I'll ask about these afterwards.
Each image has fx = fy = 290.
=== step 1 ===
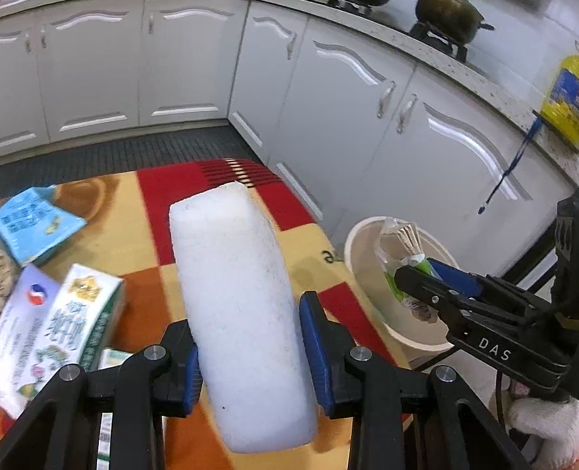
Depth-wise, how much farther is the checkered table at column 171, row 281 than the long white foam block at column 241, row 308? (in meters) approximately 0.159 m
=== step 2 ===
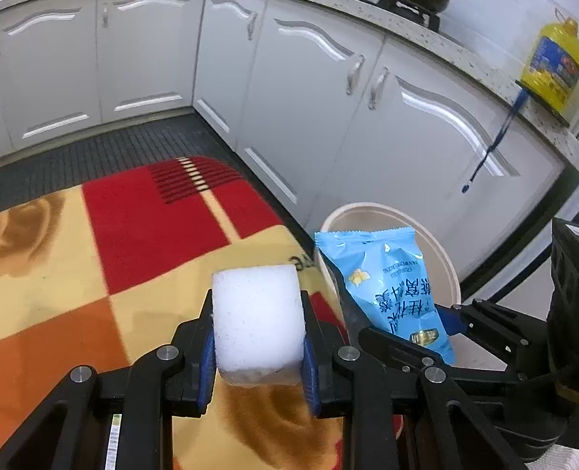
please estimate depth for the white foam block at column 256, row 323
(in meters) approximately 0.091 m
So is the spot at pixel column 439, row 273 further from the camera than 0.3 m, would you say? yes
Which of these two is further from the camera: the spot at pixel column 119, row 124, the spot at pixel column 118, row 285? the spot at pixel column 119, row 124
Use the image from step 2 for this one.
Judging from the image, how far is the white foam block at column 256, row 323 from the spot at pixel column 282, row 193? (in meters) approximately 0.907 m
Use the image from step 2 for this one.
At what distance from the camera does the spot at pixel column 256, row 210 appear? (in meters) approximately 0.316 m
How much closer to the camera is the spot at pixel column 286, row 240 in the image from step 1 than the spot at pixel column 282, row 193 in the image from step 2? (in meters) 0.657 m
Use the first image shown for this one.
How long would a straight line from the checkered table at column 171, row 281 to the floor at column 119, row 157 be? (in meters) approximately 1.141 m
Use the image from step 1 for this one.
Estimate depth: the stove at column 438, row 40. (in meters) approximately 0.698 m
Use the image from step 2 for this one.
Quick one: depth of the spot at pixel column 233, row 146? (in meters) approximately 1.127 m
